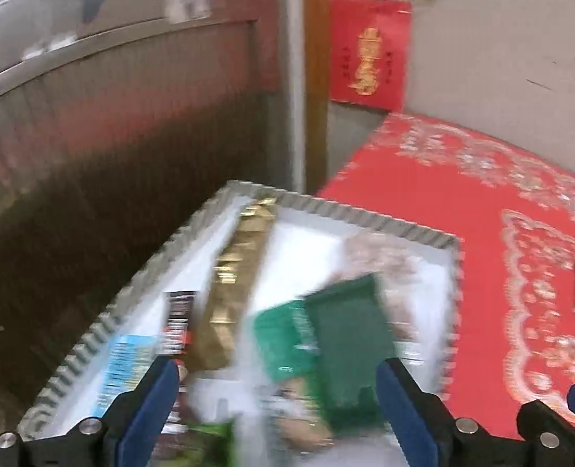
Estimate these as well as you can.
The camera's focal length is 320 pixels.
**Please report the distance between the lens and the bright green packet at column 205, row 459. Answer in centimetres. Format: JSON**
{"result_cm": 13}

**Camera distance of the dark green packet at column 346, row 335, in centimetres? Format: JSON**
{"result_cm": 18}

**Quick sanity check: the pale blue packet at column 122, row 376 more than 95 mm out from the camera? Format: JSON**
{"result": true}

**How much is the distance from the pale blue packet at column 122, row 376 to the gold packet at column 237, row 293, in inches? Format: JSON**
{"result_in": 4}

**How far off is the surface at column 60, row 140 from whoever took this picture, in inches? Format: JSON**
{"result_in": 10}

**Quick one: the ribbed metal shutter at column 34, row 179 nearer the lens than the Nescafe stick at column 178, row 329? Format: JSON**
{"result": false}

